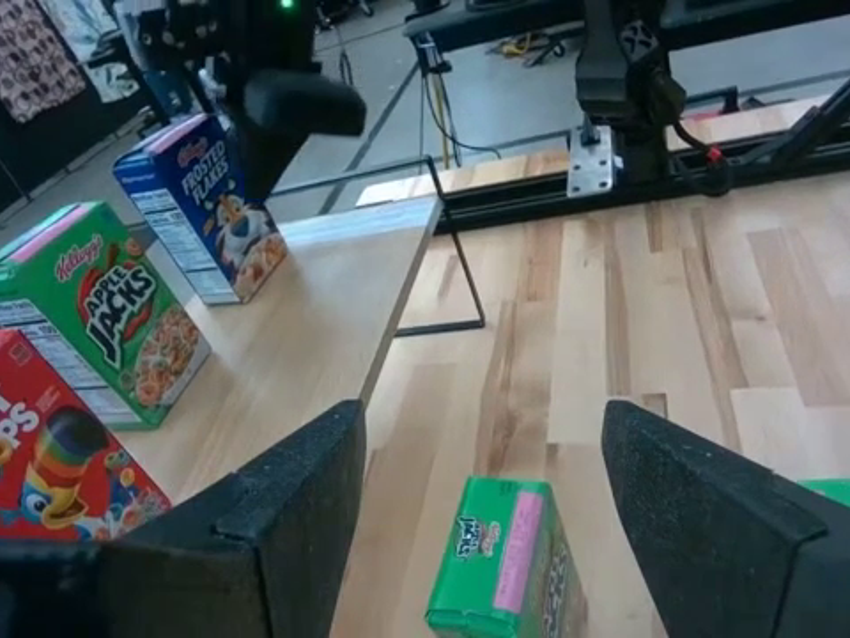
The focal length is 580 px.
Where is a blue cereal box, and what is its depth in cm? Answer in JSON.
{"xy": [177, 176], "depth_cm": 38.4}
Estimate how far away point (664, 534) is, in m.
0.084
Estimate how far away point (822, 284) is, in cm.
46.2
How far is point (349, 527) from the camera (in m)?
0.095
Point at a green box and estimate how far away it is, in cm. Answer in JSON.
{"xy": [509, 585], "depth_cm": 23.1}
